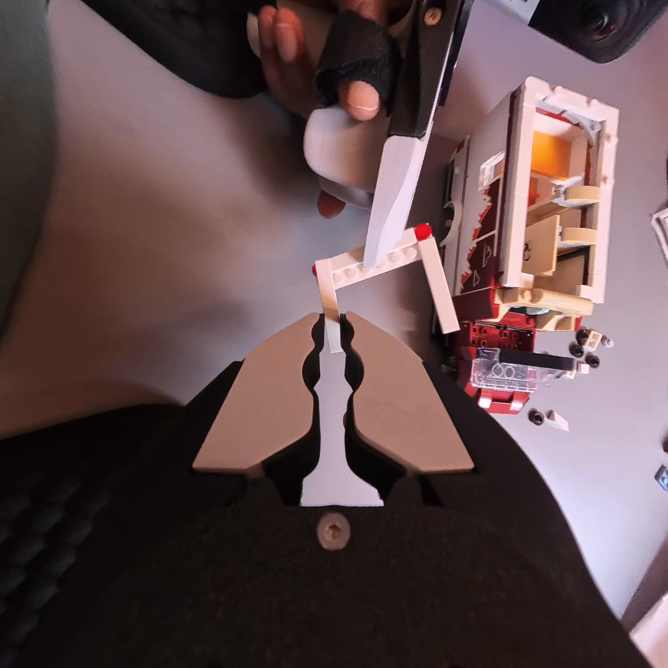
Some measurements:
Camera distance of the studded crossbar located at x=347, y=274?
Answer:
Maybe 5.9 in.
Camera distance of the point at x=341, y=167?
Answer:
Maybe 5.2 in.
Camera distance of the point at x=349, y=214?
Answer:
Maybe 7.7 in.
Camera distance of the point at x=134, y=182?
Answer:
Maybe 6.6 in.
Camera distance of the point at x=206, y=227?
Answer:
Maybe 6.9 in.
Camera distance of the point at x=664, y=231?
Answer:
Maybe 10.1 in.
